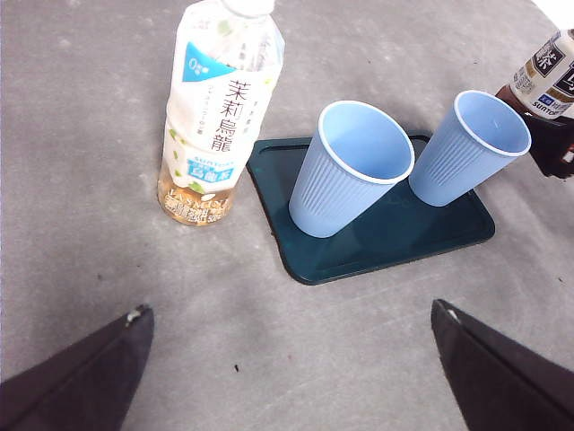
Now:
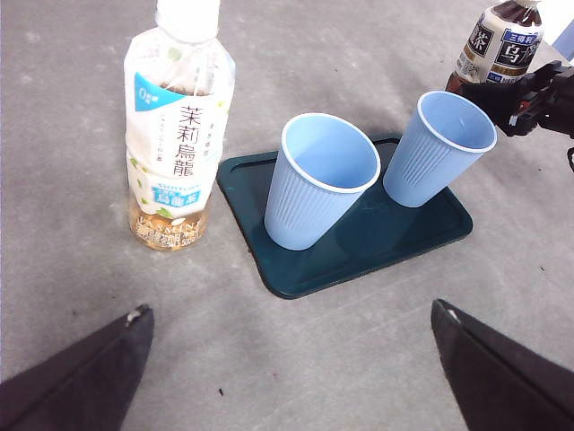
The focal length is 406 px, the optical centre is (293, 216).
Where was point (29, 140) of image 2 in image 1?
[64, 104]
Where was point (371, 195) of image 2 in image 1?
[398, 190]
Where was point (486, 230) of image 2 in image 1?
[508, 236]
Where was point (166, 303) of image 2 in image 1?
[189, 276]
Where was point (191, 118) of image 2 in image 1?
[238, 94]
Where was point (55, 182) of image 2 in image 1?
[87, 148]
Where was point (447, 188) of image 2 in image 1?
[472, 190]
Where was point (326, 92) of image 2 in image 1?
[357, 83]
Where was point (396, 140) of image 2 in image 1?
[426, 138]
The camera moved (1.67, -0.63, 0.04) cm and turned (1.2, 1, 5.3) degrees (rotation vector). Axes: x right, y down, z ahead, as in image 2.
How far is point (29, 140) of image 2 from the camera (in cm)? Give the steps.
Same point in image 1: (64, 104)
Lens distortion: small
Corrected for the turn = (64, 104) rotated by (-1.2, -1, -5.3) degrees = (47, 134)
Parallax in x = 47 - 29 = 18 px
Pixels from centre = 47 - 293 = -246 px
Depth = (focal length · move right - pixels from centre · move ahead) / parallax = (406 · 1.67 - (-246) · 0.04) / 18 = (678.02 - (-9.84)) / 18 = 687.86 / 18 = 38.2 cm
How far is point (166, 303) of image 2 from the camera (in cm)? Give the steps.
Same point in image 1: (189, 276)
Lens distortion: small
Corrected for the turn = (189, 276) rotated by (-1.2, -1, -5.3) degrees = (187, 295)
Parallax in x = 187 - 166 = 21 px
Pixels from centre = 187 - 293 = -106 px
Depth = (focal length · move right - pixels from centre · move ahead) / parallax = (406 · 1.67 - (-106) · 0.04) / 21 = (678.02 - (-4.24)) / 21 = 682.26 / 21 = 32.5 cm
